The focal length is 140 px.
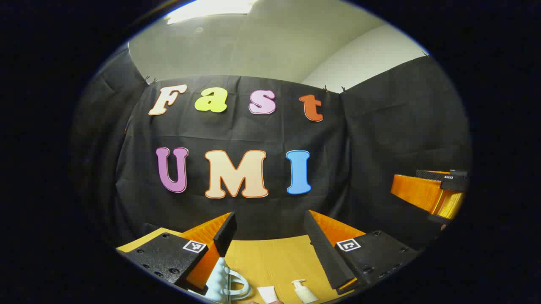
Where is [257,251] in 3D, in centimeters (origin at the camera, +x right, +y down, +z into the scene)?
(-6.1, 55.7, 51.4)

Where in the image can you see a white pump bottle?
(304, 291)

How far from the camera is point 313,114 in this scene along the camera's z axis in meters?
0.96

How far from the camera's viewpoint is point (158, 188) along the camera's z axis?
2.001ft

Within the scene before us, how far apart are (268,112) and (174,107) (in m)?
0.68

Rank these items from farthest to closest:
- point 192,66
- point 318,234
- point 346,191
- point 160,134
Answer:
point 192,66, point 346,191, point 160,134, point 318,234

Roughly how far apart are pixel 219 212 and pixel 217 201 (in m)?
0.08

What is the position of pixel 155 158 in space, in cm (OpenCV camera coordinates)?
(-72.8, 2.8, 63.3)

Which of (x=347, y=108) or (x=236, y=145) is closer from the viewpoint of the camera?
(x=236, y=145)

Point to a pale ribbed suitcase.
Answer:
(219,278)

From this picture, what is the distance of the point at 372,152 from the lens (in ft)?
2.56

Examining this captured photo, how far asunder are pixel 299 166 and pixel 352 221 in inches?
23.98

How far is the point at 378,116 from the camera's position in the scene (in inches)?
32.33

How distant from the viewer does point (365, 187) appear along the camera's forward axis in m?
0.73

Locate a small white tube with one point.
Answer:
(267, 294)

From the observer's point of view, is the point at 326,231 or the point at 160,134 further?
the point at 160,134

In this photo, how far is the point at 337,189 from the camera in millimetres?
821

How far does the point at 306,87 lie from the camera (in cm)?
102.9

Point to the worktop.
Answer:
[270,257]

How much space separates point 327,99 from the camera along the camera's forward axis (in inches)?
40.29

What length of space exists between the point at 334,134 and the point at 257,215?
0.84m
